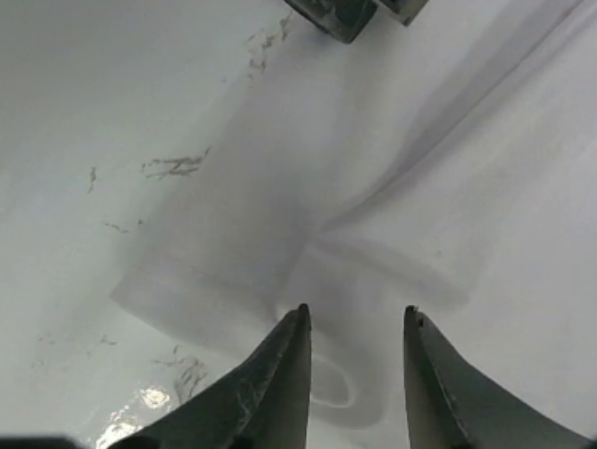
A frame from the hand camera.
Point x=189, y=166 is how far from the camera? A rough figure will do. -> 177mm
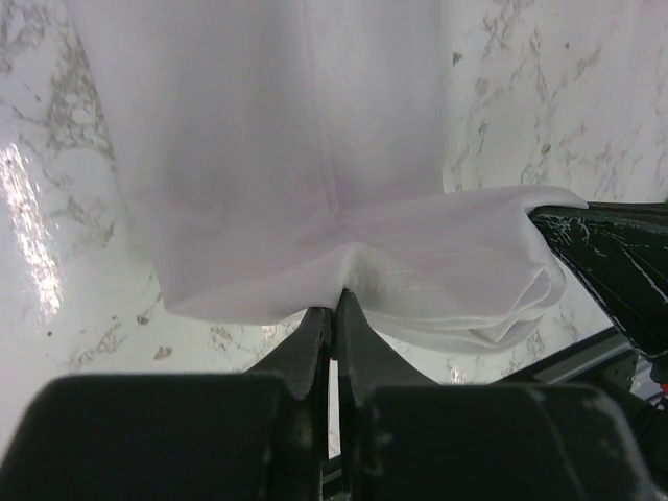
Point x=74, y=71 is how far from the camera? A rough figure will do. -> 187mm
